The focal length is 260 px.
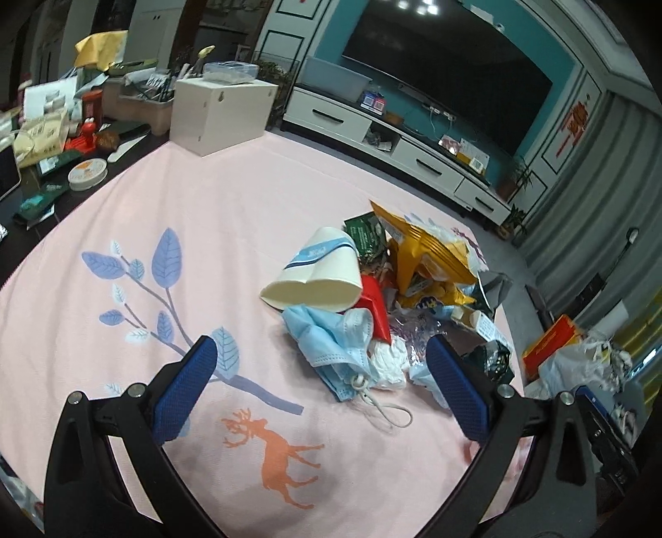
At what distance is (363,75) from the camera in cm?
139.7

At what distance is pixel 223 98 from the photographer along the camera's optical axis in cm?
29.9

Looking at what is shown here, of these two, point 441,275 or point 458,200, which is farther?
point 458,200

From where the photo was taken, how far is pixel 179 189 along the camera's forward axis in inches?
11.38

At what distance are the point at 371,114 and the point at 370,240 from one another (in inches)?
63.86

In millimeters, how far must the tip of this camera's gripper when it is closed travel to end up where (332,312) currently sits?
82

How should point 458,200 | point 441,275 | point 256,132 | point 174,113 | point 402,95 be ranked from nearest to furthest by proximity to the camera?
1. point 441,275
2. point 174,113
3. point 256,132
4. point 402,95
5. point 458,200

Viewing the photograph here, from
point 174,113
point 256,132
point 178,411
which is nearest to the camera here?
point 178,411

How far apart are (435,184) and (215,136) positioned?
1826mm

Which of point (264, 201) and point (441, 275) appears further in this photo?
point (264, 201)

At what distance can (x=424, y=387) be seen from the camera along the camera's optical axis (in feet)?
0.75

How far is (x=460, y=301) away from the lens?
0.23 m

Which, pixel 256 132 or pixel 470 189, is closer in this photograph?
pixel 256 132

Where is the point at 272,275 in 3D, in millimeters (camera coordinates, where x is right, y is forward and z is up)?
(-50, 257, -9)

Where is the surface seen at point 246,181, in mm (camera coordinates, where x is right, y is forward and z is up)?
(-113, 353, 126)

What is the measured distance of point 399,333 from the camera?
0.831 ft

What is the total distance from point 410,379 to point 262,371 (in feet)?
0.48

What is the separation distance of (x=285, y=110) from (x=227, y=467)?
1.94m

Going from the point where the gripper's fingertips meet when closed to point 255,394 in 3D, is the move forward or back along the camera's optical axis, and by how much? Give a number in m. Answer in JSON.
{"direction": "forward", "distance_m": 0.042}

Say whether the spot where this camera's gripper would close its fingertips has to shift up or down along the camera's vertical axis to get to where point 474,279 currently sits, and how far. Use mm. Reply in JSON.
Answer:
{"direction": "up", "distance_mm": 23}

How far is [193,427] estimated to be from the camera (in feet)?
0.45

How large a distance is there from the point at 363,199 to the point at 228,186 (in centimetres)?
23.9

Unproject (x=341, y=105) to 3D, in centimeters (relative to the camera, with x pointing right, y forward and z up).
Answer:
(13.3, 150.4, 111.2)

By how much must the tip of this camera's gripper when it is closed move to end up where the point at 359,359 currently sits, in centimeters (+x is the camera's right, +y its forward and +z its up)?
(2.8, 4.5, -3.3)

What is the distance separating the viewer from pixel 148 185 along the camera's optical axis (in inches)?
10.68

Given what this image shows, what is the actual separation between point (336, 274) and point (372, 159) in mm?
1794

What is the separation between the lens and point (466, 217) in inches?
75.78
